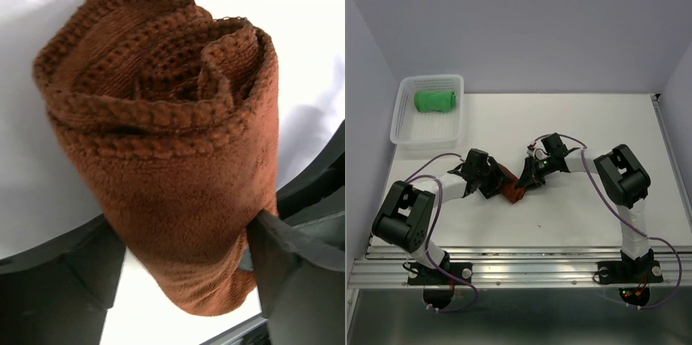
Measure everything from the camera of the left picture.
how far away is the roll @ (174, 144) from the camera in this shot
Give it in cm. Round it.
Somewhere near 8 cm.
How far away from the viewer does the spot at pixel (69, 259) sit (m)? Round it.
Depth: 0.08 m.
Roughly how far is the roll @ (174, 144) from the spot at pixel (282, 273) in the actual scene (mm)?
Around 51 mm, point to point.
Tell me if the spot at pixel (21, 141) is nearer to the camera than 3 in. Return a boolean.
False
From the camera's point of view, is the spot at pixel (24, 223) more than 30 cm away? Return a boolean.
False
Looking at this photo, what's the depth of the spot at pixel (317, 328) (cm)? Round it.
Its depth is about 6 cm.
